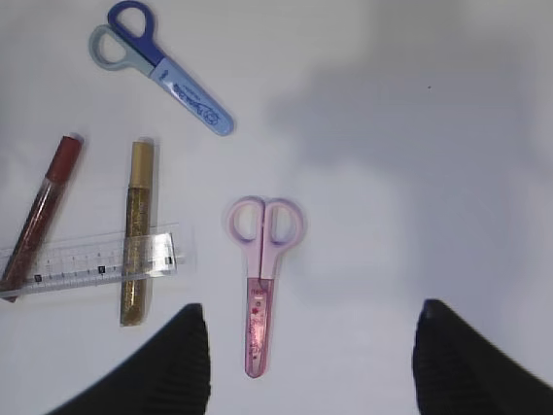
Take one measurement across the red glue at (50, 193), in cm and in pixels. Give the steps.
Actual size ≈ 12.9 cm
Opposite edges: (6, 296), (77, 135)
Apparent size = √((77 - 6)² + (296 - 135)²) = 176 px
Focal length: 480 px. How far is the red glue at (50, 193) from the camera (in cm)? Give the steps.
Distance = focal length · actual size / apparent size = 480 · 12.9 / 176 = 35.2 cm
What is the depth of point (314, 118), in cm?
32.4
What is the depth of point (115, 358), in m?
0.352
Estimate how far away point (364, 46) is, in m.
0.318
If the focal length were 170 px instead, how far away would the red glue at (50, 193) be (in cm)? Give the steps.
Distance = focal length · actual size / apparent size = 170 · 12.9 / 176 = 12.5 cm
